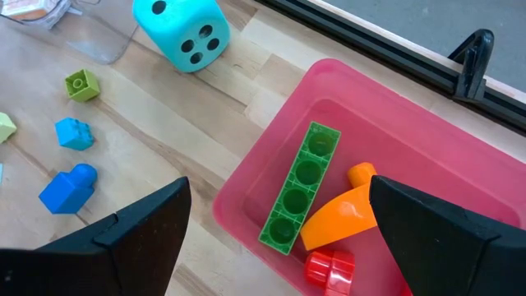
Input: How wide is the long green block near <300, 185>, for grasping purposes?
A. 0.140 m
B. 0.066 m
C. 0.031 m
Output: C
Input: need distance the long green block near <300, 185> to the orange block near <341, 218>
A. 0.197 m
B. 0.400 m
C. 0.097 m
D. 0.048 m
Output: D
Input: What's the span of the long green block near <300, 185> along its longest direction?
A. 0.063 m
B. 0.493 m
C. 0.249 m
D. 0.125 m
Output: D
